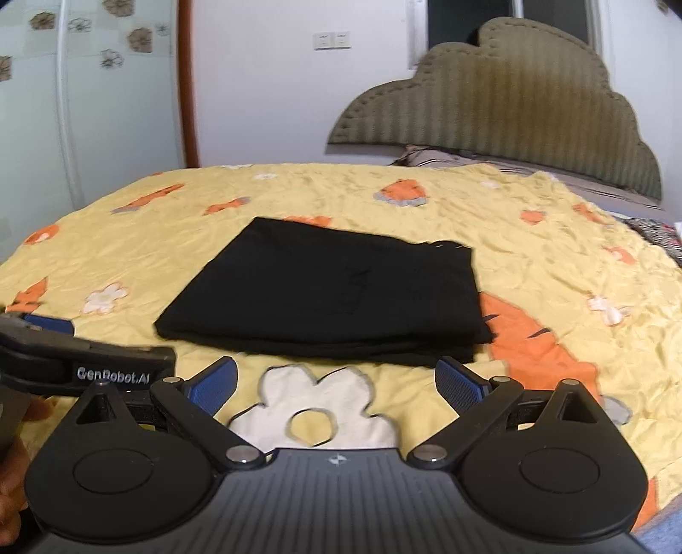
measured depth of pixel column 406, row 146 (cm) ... 138.8
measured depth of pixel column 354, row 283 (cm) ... 28.2
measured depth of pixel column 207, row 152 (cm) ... 150.4
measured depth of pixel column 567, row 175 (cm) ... 128.2
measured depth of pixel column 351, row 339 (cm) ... 22.0
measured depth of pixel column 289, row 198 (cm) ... 56.8
